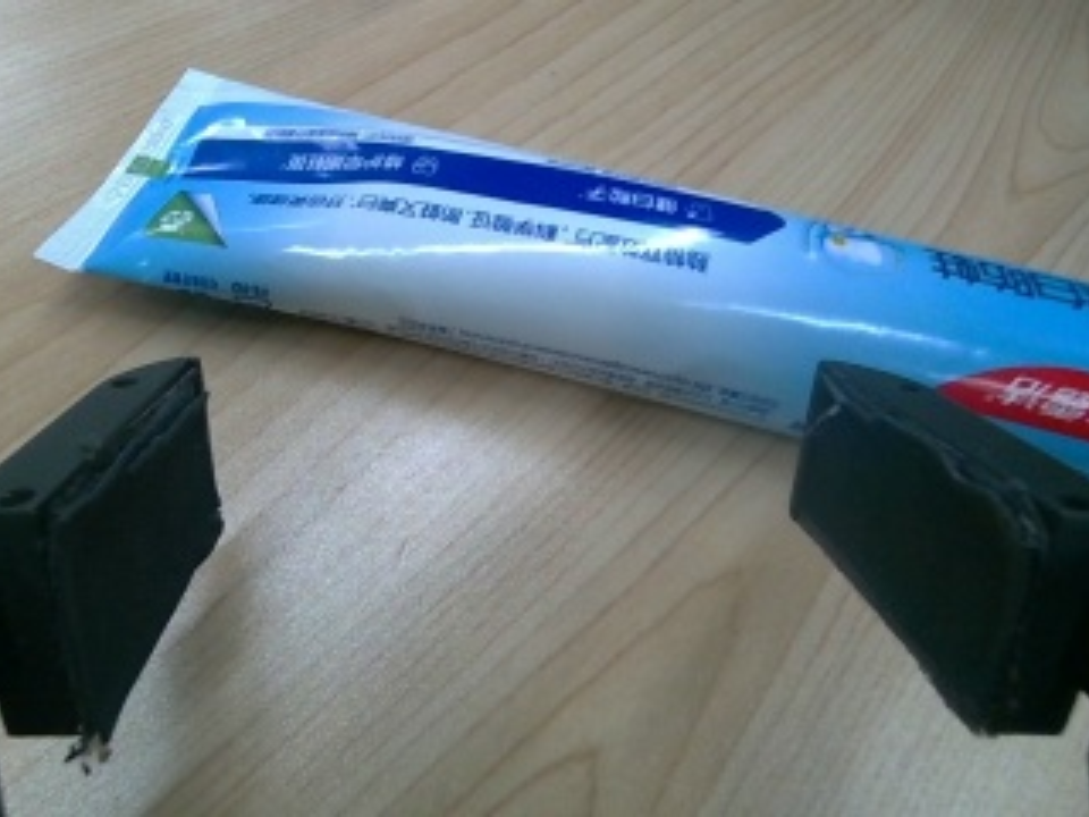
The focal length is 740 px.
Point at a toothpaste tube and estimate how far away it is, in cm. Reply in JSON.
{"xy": [280, 202], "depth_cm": 12.9}
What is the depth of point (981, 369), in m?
0.114
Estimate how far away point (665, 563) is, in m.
0.125
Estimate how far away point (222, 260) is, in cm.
12.5
